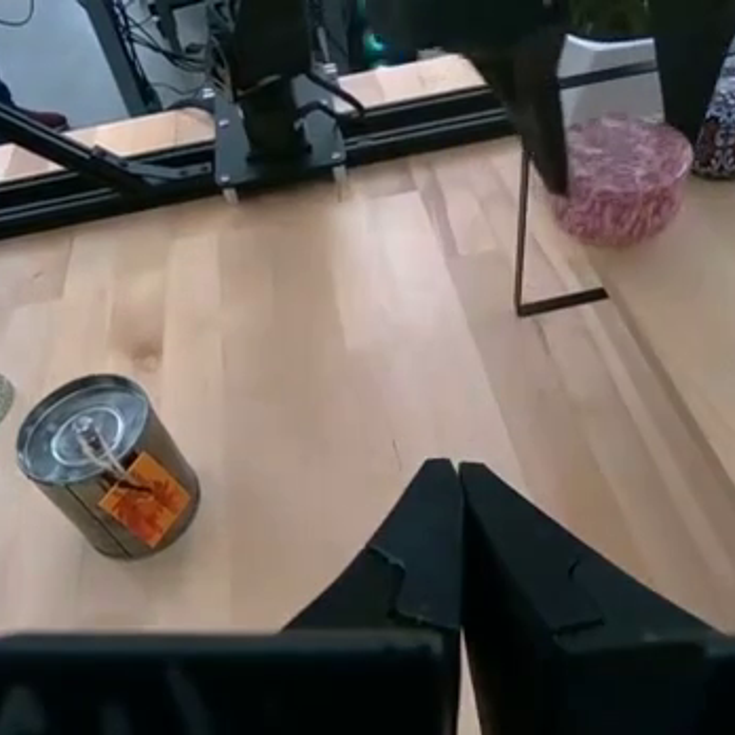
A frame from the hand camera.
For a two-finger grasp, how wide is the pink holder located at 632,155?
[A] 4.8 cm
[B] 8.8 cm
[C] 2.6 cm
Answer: [A] 4.8 cm
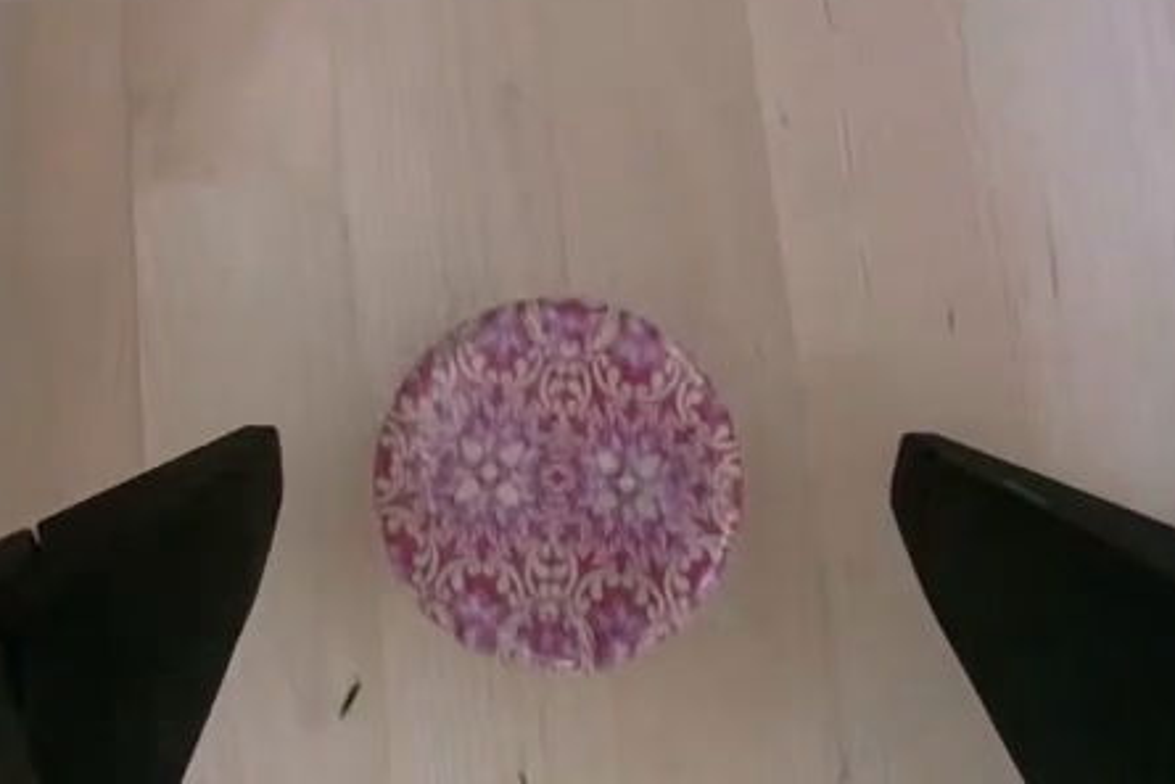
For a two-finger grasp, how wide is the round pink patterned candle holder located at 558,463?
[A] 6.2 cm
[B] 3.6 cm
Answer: [A] 6.2 cm
